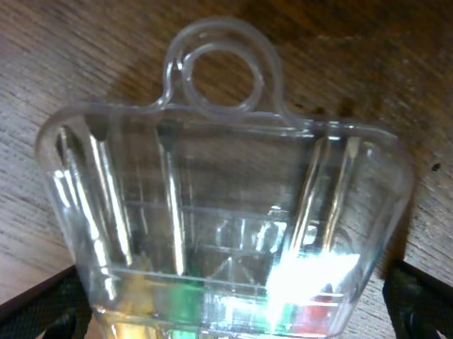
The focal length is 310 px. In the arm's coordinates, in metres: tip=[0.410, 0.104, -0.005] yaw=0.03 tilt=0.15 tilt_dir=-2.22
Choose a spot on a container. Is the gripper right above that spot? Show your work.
Container: at (229, 203)
Going straight down, the gripper lands at: (239, 278)
Gap right in the picture ~ -0.002 m
Gap up in the picture ~ 0.028 m
Picture right, in the arm's axes = (cos(yaw), sin(yaw)) = (cos(0.03), sin(0.03)) = (1.000, 0.030)
Picture up, in the arm's axes = (-sin(yaw), cos(yaw)) = (-0.030, 1.000)
Move = gap right * picture right + gap up * picture up = -0.002 * (1.000, 0.030) + 0.028 * (-0.030, 1.000) = (-0.003, 0.028) m
New position = tip + move = (0.410, 0.104) + (-0.003, 0.028) = (0.407, 0.132) m
Length of the move = sqrt((-0.003)**2 + 0.028**2) = 0.028 m
Lined up (within 0.02 m)? 0.028 >= 0.02, so no
